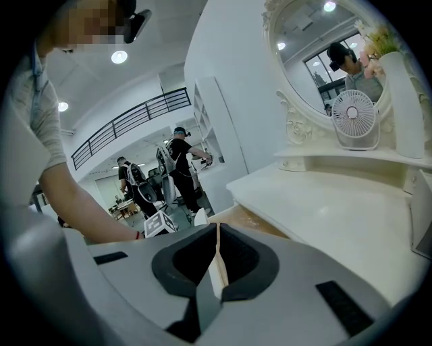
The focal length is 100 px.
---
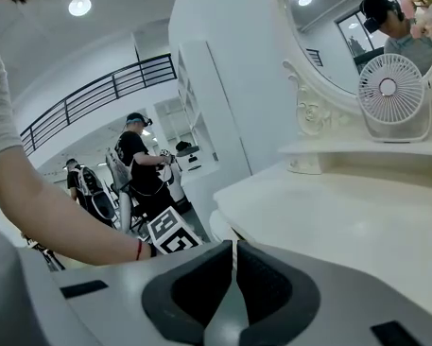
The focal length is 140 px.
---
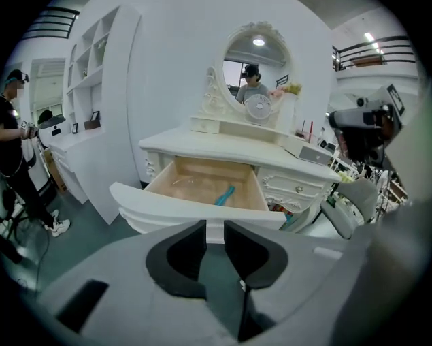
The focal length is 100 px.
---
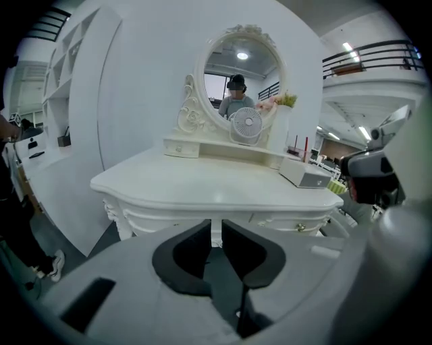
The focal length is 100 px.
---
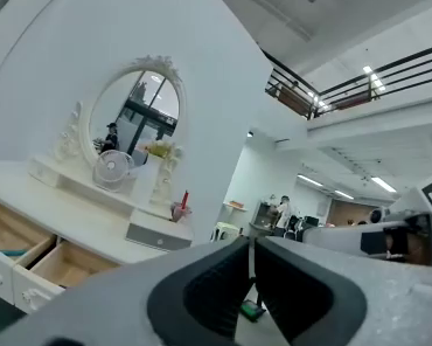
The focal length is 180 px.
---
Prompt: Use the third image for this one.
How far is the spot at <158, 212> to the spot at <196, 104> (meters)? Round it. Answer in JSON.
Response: {"value_m": 0.7}

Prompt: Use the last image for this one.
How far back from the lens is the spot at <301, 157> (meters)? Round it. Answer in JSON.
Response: {"value_m": 4.4}

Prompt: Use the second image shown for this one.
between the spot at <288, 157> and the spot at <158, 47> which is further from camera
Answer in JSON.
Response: {"value": "spot at <158, 47>"}

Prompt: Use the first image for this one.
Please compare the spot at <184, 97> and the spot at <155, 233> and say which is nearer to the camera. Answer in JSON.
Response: {"value": "spot at <155, 233>"}

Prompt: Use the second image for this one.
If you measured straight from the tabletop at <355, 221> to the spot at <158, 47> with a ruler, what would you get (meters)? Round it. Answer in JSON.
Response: {"value_m": 5.0}

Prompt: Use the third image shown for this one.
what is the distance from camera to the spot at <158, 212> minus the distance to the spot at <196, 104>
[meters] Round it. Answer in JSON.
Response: {"value_m": -0.4}

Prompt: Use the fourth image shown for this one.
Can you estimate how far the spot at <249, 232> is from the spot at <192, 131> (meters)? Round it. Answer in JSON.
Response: {"value_m": 0.5}

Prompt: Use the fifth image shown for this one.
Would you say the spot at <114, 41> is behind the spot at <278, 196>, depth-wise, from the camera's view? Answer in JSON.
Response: {"value": false}

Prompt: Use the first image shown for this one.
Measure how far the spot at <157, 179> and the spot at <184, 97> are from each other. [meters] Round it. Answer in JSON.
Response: {"value_m": 3.0}

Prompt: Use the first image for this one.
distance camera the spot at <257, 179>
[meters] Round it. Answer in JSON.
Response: {"value_m": 0.5}

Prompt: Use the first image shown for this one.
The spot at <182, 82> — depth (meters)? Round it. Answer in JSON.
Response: {"value_m": 3.1}

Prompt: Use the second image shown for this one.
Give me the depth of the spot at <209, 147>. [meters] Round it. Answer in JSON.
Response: {"value_m": 1.8}

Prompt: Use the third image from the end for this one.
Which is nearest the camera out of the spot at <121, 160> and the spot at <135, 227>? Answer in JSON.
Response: {"value": "spot at <135, 227>"}

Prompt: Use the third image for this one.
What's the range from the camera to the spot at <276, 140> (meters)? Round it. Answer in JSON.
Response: {"value_m": 0.6}

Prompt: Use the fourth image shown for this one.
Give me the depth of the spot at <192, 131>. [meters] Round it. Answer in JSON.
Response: {"value_m": 0.5}

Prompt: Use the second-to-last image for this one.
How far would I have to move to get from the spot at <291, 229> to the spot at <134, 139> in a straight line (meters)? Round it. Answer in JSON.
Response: {"value_m": 0.9}

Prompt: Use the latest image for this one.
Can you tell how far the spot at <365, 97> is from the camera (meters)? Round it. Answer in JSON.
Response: {"value_m": 2.2}

